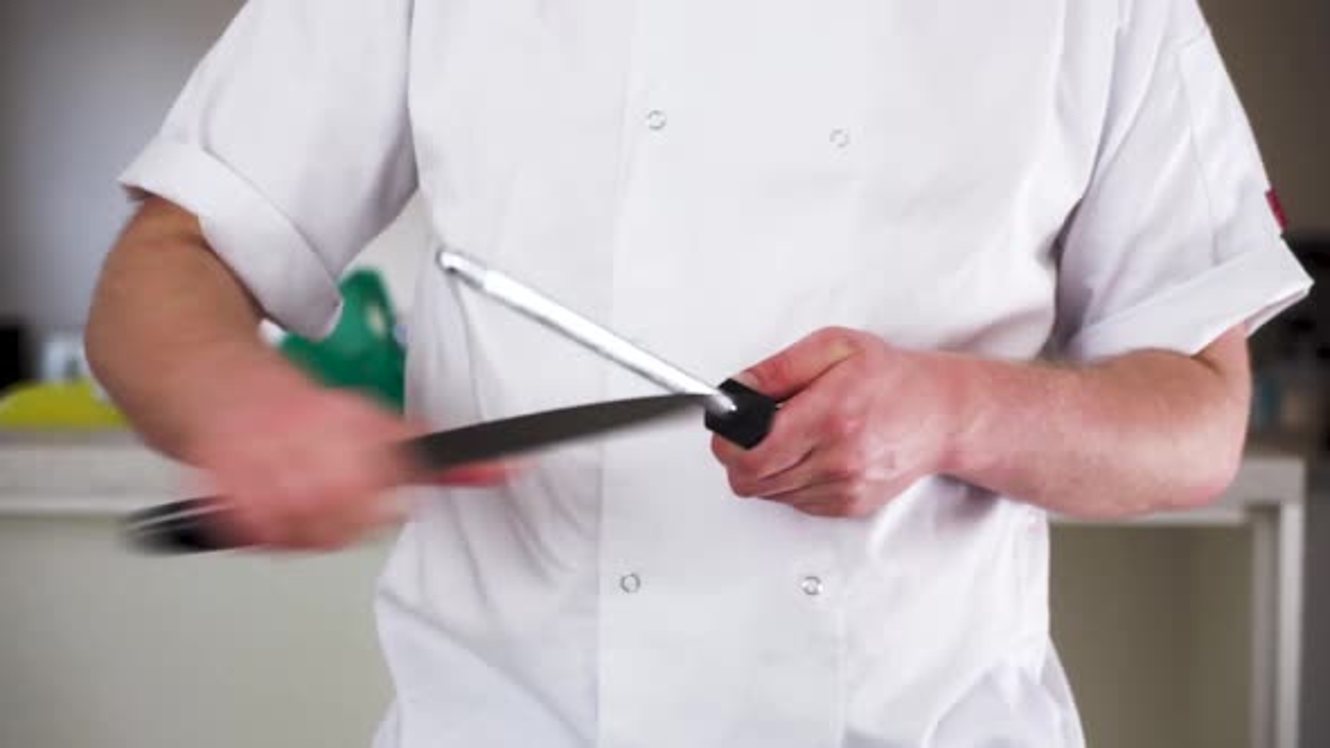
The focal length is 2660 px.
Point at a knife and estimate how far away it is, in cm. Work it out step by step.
Location: (512, 433)
Endpoints: (125, 523), (769, 397)
Size in pixels = sqrt((769 - 125)^2 + (523 - 397)^2) = 656 px
Actual size: about 38.0 cm
Distance = focal length * actual size / size in pixels = 2660 * 38.0 / 656 = 154.1 cm
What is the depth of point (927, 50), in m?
1.983
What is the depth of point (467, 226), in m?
1.964
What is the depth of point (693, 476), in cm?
191.3
